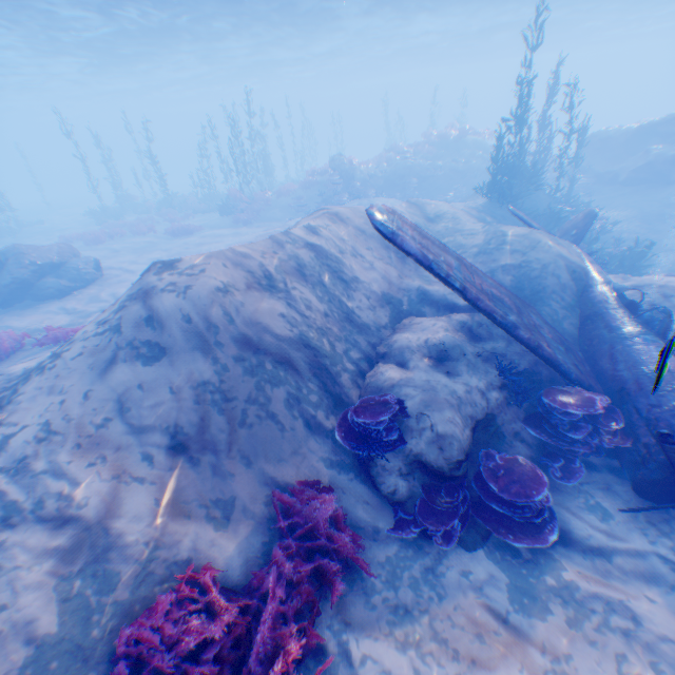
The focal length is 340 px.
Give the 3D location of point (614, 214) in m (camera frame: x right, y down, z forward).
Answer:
(14.89, -6.61, 18.16)

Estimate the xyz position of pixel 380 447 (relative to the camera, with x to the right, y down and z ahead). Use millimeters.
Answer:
(731, 1887, 5777)

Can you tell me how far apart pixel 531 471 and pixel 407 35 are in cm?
4402

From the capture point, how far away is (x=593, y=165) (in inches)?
862

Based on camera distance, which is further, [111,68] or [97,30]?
[111,68]

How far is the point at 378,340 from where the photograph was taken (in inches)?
312

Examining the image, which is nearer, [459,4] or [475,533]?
[475,533]

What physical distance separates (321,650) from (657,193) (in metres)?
25.6

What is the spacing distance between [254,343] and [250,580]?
3.45 meters

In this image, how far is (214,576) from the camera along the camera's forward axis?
4238mm

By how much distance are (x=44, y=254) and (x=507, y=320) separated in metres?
19.6

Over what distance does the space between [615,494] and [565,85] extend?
58.1 ft

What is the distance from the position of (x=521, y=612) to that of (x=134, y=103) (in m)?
85.1

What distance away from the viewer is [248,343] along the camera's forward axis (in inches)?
234

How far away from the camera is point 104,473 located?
4.61 meters

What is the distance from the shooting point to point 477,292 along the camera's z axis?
6.62 m

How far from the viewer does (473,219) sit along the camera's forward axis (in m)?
13.5

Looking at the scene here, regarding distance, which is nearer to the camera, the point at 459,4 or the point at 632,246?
the point at 632,246

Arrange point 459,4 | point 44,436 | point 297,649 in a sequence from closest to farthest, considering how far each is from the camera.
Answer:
point 297,649, point 44,436, point 459,4

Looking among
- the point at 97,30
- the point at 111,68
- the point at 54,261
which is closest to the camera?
the point at 54,261

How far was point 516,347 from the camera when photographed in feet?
25.3

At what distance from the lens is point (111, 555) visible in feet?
13.3

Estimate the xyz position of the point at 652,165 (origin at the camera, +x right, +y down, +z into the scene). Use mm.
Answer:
(17432, -9548, 18688)
